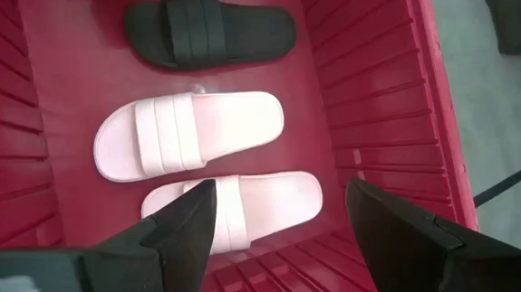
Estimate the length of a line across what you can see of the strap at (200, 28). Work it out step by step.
Actual span ≈ 6.8 cm
Endpoints: (171, 33), (223, 25)
Apparent span = √((223 − 171)² + (33 − 25)²) = 53 px
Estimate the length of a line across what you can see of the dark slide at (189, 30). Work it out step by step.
Actual span ≈ 23.9 cm
Endpoints: (128, 39), (291, 17)
Apparent span = √((291 − 128)² + (39 − 17)²) = 164 px
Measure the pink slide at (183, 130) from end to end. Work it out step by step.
Actual span ≈ 25.0 cm
Endpoints: (94, 149), (282, 111)
Apparent span = √((282 − 94)² + (149 − 111)²) = 192 px
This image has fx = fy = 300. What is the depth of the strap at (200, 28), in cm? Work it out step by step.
Depth = focal length × actual span / apparent span = 300 × 6.8 / 53 = 38.5 cm
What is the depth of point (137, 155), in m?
0.36
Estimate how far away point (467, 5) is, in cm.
189.8
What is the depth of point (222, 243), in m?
0.37
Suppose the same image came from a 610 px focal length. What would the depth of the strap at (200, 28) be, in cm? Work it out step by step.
Depth = focal length × actual span / apparent span = 610 × 6.8 / 53 = 78.3 cm
